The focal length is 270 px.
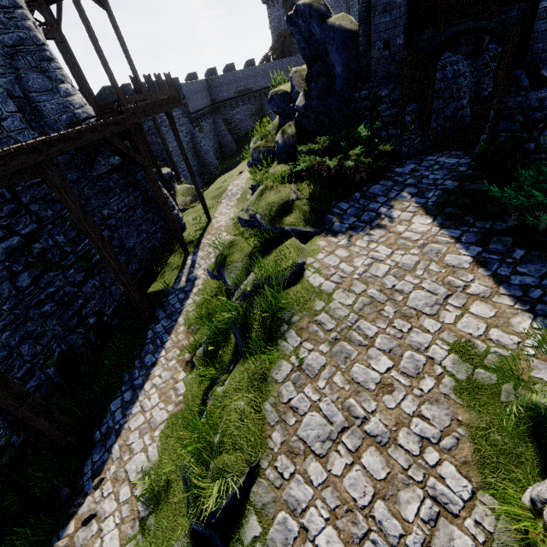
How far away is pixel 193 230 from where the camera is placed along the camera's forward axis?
13336mm

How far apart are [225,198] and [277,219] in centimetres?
1141

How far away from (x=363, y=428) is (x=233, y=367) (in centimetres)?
267

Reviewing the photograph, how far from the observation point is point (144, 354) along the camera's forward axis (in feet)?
27.4

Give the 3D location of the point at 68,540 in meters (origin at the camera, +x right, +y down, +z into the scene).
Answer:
(-3.66, 4.78, 4.89)

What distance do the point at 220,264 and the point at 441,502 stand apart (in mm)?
6917

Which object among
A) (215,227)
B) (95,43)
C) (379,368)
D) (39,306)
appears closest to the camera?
(379,368)

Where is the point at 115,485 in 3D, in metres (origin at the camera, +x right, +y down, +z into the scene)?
(-3.16, 4.24, 5.48)

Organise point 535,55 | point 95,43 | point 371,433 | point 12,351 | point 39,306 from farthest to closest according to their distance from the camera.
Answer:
point 95,43 → point 39,306 → point 12,351 → point 535,55 → point 371,433

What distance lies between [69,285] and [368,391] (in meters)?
9.24

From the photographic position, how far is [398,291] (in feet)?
16.6

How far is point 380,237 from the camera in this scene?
6238 millimetres

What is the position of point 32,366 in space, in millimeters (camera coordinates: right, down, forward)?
(-6393, 2456, 7242)

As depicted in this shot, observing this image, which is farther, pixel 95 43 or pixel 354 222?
pixel 95 43

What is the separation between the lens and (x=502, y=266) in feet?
15.2

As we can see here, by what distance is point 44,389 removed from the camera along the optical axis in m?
7.38

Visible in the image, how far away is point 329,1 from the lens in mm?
35656

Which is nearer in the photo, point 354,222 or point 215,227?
point 354,222

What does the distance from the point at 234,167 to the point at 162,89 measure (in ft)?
30.8

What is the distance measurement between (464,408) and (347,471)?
176cm

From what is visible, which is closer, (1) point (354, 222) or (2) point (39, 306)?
(1) point (354, 222)

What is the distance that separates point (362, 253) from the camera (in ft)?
19.7

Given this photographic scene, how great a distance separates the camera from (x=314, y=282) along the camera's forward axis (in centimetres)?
571
